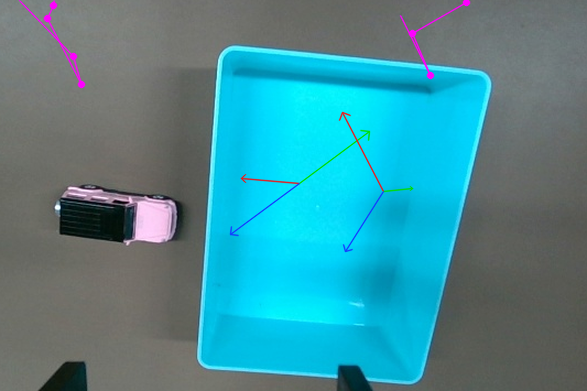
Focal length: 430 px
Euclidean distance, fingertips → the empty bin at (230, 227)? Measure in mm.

336

